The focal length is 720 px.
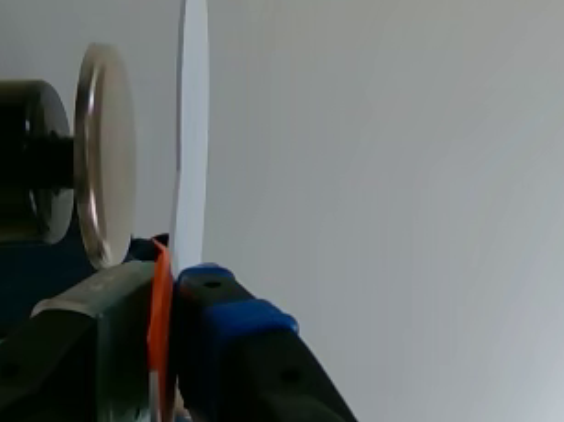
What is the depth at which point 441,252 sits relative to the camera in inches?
42.89

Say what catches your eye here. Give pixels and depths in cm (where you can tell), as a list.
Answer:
- white disc [191,92]
- metal cap [101,151]: 14.6 cm

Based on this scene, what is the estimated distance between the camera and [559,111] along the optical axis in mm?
1005

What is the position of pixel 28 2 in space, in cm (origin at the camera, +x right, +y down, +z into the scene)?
(-30.4, -24.9, 86.5)

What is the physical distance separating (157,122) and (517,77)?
477 mm

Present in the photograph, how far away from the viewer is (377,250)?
3.536 feet

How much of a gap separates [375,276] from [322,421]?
103.2cm

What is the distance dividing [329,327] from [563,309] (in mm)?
371

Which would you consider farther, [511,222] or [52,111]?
[511,222]

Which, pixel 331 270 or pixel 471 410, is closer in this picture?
pixel 331 270

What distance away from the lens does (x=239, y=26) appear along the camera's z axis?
0.914m

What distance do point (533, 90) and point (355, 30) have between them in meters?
0.258

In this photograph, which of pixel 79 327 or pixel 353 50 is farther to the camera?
pixel 353 50

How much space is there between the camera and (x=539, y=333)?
1177mm

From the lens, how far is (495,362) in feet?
3.955

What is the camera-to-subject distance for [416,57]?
95.6 centimetres

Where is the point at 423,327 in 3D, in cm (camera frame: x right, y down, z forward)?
(22.5, 18.9, 115.8)

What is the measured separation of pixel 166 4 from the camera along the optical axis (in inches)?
35.01
